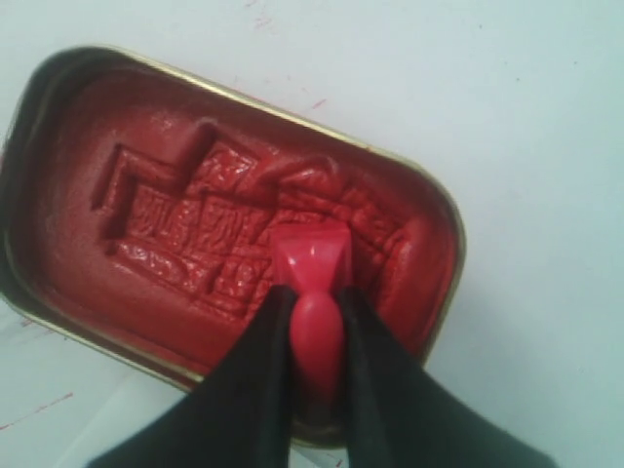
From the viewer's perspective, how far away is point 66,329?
154mm

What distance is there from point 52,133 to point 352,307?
0.112 m

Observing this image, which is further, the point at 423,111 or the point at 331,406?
the point at 423,111

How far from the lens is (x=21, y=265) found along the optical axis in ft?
0.504

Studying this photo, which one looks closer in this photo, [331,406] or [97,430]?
[331,406]

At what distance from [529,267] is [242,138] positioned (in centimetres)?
11.4

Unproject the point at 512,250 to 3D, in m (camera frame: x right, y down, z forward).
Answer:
(0.073, 0.014, 0.176)

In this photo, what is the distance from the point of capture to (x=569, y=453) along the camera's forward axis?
0.186 metres

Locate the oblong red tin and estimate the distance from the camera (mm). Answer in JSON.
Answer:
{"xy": [146, 225], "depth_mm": 150}

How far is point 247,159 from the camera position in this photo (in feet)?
0.479

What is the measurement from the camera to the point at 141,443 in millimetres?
62

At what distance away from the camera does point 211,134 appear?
0.482 feet

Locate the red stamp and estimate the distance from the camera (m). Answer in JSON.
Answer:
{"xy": [310, 256], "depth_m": 0.110}

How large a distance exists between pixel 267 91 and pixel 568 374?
6.01 inches

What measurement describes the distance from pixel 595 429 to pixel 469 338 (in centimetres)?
6.3

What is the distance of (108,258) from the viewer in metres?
0.150

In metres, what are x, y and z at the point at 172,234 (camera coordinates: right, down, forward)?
(-0.043, 0.007, 0.150)

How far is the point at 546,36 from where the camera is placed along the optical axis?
0.169 metres
